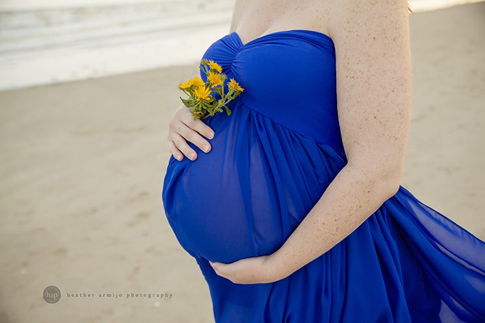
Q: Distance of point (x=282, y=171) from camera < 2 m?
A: yes
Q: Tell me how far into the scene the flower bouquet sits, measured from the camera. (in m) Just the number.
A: 1.31
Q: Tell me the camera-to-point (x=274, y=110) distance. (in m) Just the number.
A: 1.28
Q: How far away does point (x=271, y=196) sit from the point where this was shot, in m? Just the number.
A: 1.28
